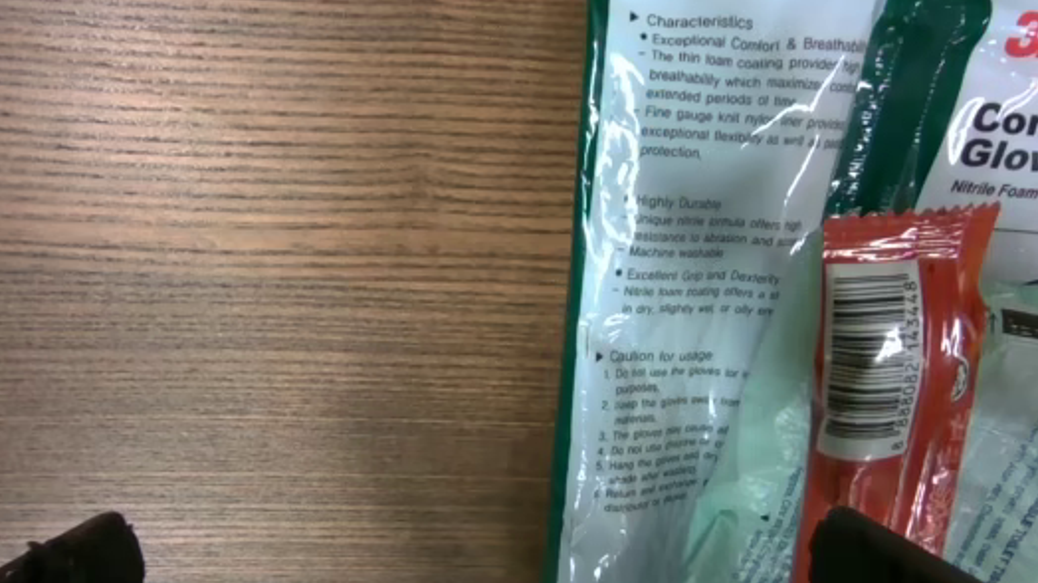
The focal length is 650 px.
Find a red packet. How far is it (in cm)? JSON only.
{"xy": [904, 310], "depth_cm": 10.0}
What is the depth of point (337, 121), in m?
0.138
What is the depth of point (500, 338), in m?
0.152
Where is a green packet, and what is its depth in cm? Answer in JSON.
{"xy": [1019, 536], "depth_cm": 12.6}
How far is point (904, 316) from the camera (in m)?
0.100
